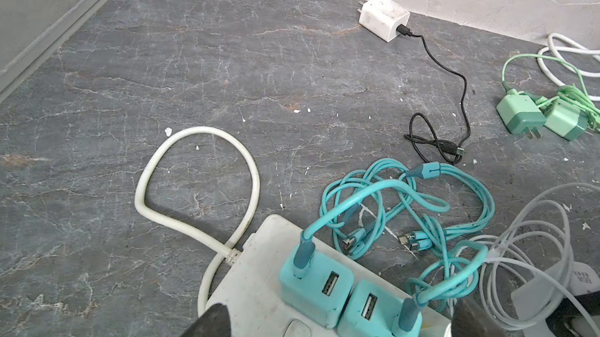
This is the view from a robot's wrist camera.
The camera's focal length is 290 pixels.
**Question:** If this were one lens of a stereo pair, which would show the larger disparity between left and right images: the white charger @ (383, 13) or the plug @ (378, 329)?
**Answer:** the plug

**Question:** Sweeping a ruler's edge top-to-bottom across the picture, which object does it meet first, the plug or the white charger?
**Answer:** the white charger

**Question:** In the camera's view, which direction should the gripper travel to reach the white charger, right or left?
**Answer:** right

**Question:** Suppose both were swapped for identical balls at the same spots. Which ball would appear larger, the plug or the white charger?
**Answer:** the plug

